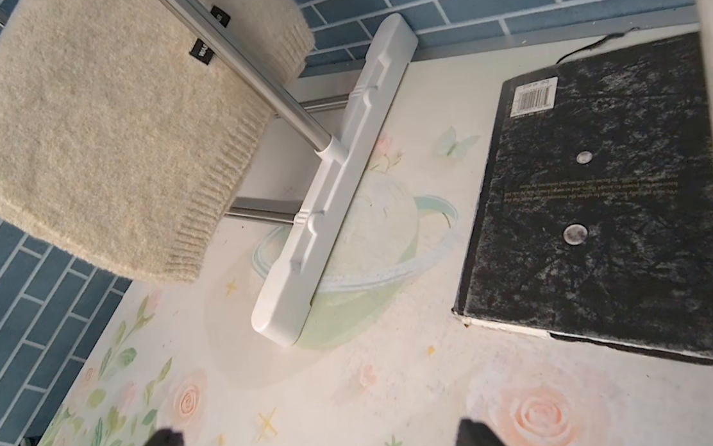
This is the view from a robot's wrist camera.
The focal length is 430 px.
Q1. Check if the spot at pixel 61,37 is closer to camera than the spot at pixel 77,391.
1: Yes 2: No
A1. 1

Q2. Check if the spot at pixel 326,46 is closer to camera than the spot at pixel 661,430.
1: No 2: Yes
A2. 1

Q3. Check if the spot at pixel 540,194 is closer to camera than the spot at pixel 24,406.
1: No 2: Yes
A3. 2

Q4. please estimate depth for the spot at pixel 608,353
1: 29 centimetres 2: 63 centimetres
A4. 1

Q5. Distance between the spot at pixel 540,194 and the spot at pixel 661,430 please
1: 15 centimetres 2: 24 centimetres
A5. 1

